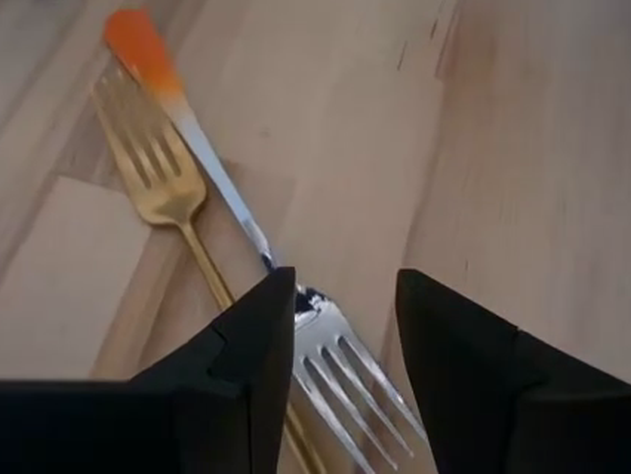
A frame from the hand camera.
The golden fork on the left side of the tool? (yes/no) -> Yes
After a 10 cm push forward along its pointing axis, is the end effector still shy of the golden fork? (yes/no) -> No
